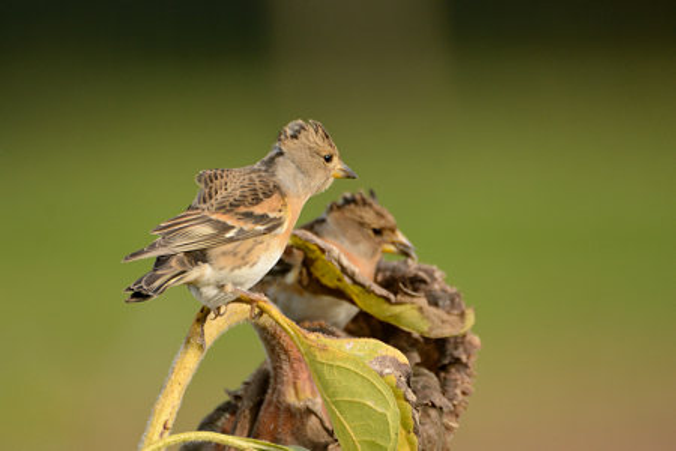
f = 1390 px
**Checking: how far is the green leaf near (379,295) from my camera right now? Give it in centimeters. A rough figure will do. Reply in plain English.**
The green leaf near (379,295) has a depth from the camera of 73 cm.

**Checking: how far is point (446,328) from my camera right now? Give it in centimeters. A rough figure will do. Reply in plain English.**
Point (446,328) has a depth from the camera of 75 cm.

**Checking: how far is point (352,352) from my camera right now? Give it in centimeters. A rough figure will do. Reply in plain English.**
Point (352,352) has a depth from the camera of 65 cm.

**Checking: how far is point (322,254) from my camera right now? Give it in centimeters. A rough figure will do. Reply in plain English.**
Point (322,254) has a depth from the camera of 74 cm.

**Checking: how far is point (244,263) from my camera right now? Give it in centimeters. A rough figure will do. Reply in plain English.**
Point (244,263) has a depth from the camera of 71 cm.

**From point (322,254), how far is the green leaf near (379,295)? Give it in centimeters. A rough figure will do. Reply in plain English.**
The estimated distance from the green leaf near (379,295) to point (322,254) is 4 cm.

